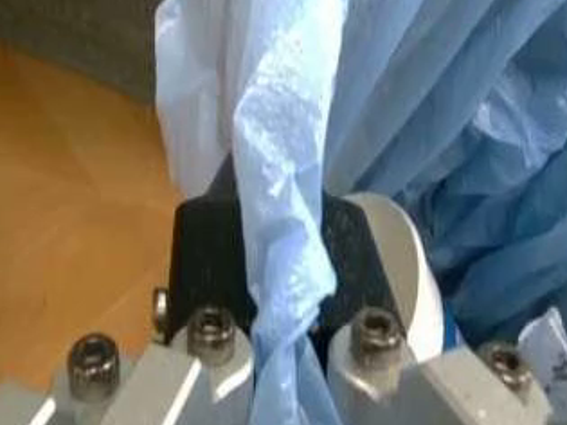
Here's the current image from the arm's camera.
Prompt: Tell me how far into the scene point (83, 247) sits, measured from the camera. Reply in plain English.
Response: It's roughly 925 mm from the lens.

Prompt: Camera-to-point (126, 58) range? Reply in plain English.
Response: Around 1054 mm.

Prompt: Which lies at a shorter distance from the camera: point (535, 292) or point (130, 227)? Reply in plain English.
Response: Closer: point (535, 292)

